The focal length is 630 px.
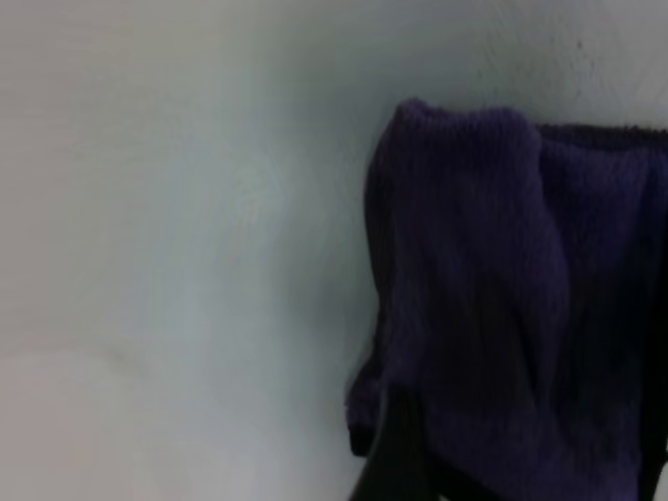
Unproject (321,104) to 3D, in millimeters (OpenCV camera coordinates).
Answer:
(-2, -45, 188)

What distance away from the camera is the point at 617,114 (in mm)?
196

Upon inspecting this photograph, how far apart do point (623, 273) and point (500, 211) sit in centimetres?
4.4

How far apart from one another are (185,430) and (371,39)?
132 millimetres

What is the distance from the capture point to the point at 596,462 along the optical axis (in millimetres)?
185

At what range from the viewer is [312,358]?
0.653ft

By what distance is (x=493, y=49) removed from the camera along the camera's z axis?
7.49 inches

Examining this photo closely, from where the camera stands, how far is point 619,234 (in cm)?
18.4

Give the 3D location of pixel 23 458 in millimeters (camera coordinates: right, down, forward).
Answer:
(-93, 62, 195)

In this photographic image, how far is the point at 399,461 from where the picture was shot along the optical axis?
3.71 inches

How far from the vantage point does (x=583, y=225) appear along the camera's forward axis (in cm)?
18.3

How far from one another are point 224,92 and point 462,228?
0.259 ft

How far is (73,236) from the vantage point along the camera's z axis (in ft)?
0.615

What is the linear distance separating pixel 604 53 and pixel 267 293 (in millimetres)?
125

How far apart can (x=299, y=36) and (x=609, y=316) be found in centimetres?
12.2

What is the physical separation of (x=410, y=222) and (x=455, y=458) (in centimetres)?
6.9

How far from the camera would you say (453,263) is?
0.181 meters

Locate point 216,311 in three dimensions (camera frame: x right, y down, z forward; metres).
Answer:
(-0.034, 0.017, 0.194)
